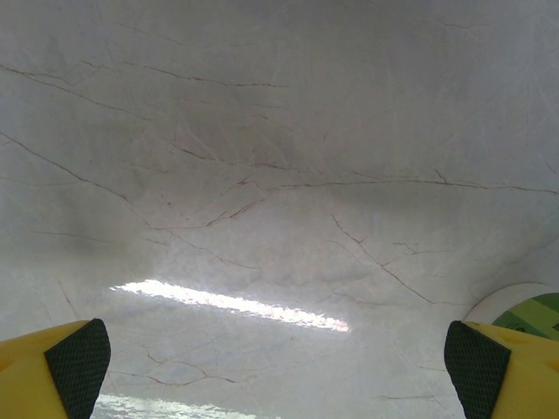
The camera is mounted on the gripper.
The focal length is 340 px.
Say the depth of the spot at pixel column 438, row 203. [inches]
Approximately 5.1 inches
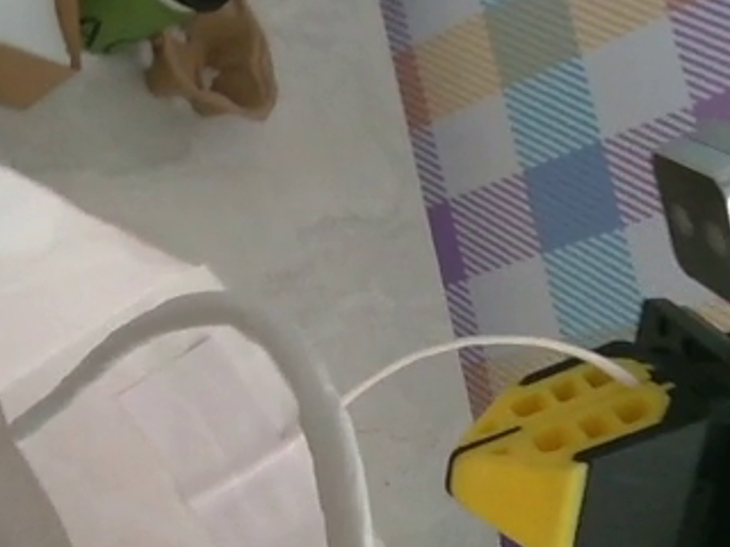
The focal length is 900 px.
Say the depth of the spot at pixel column 439, row 456. [inches]
Approximately 31.5 inches
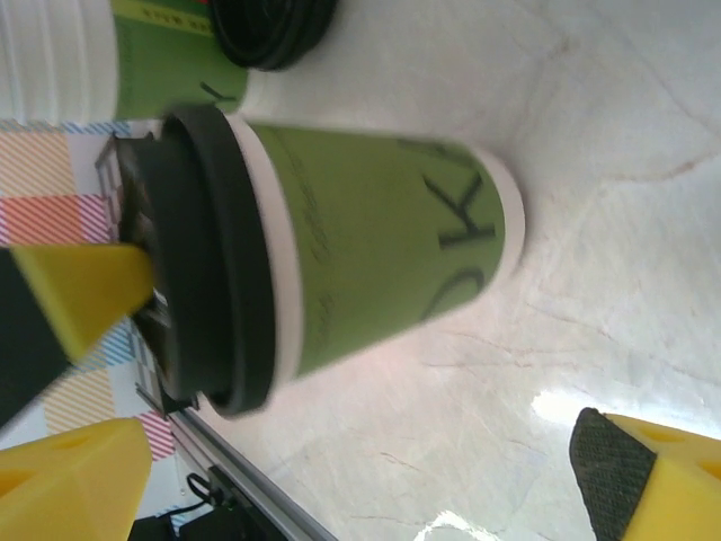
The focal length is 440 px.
Say the depth of the spot at pixel column 564, row 508. [inches]
Approximately 6.7 inches
